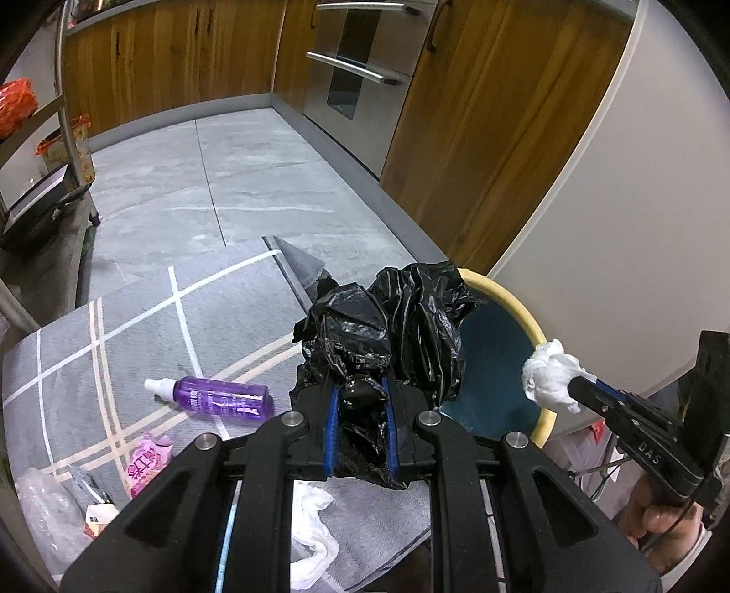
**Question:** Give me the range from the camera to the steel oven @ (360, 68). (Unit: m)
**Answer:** The steel oven @ (360, 68) sits about 0.556 m away.

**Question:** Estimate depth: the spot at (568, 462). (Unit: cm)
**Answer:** Maybe 43.7 cm.

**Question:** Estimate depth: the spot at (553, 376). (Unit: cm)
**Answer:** Looks like 17.8 cm.

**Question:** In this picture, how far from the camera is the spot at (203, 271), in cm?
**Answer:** That's 30.8 cm.

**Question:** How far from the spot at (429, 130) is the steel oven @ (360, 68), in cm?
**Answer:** 28.1 cm

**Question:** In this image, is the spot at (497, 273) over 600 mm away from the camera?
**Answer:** No

